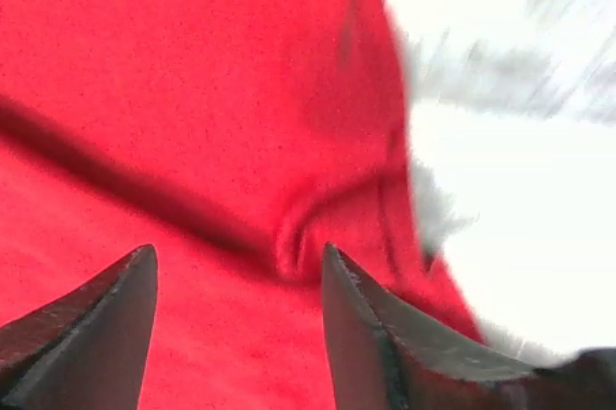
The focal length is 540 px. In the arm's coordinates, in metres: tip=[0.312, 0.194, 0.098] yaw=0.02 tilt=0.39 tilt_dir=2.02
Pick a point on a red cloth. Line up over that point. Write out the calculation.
Red cloth: at (64, 78)
Going straight down, the gripper lands at: (278, 142)
Gap right in the image ≈ -0.088 m
Gap up in the image ≈ 0.023 m
Image right, in the arm's axes = (cos(yaw), sin(yaw)) = (cos(0.02), sin(0.02)) = (1.000, 0.020)
Image up, in the arm's axes = (-sin(yaw), cos(yaw)) = (-0.020, 1.000)
Move = gap right × image right + gap up × image up = -0.088 × (1.000, 0.020) + 0.023 × (-0.020, 1.000) = (-0.088, 0.021) m
New position = tip + move = (0.312, 0.194) + (-0.088, 0.021) = (0.224, 0.215) m
Distance to move = √((-0.088)² + 0.021²) = 0.090 m
Lined up already (within 0.02 m)? 0.090 ≥ 0.02, so no
